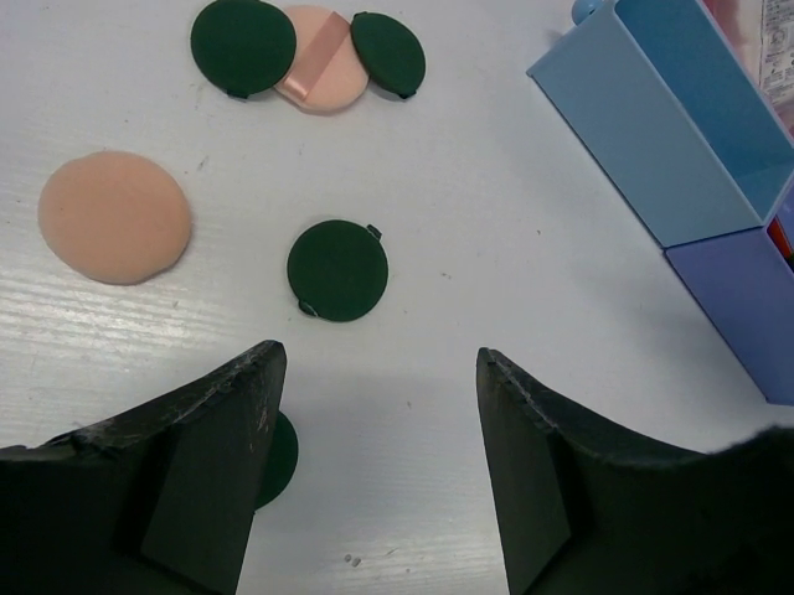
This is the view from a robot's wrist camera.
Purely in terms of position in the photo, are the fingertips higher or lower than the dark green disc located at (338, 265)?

lower

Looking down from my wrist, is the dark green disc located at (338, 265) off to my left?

yes

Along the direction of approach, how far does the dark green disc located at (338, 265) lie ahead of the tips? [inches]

3.7

